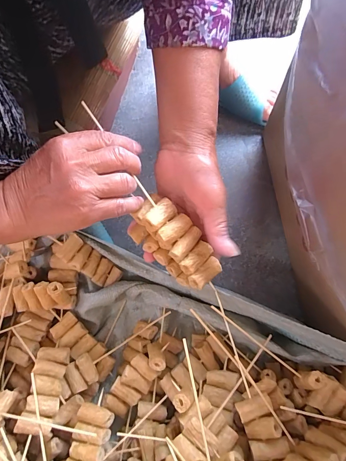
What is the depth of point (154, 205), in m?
0.302
